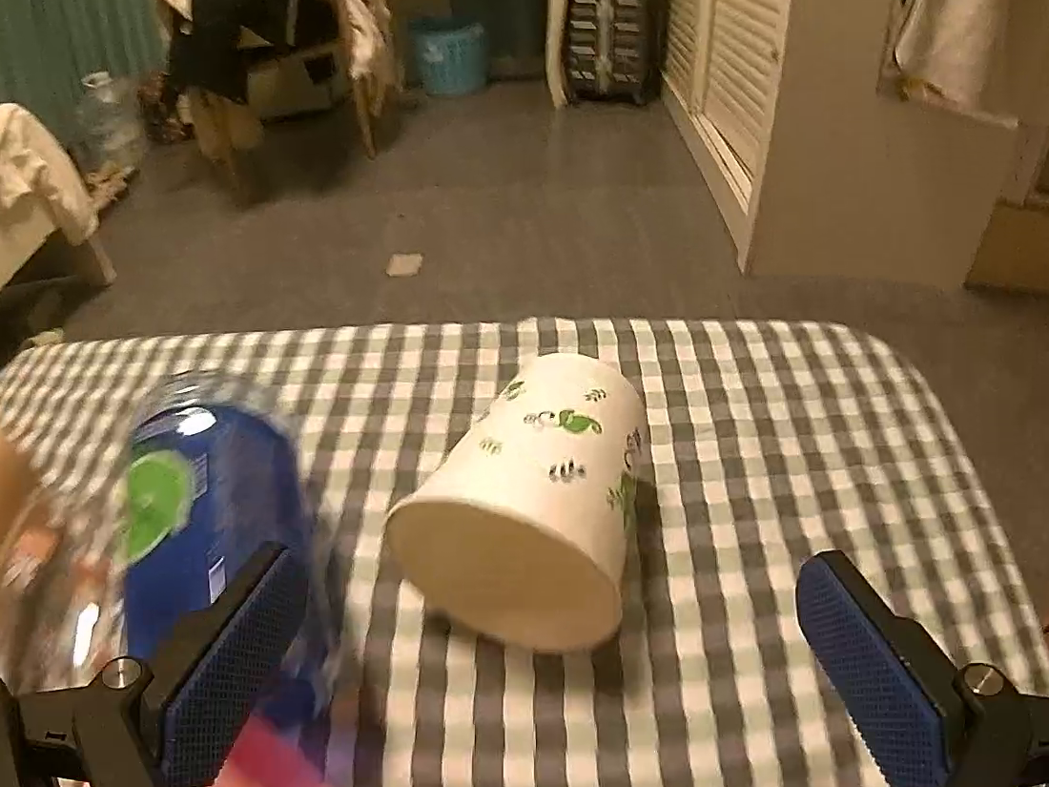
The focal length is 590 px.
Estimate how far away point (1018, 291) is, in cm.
125.8
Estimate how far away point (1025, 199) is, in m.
1.072
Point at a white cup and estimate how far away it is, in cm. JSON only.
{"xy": [509, 542], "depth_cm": 14.7}
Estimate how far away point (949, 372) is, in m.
1.037
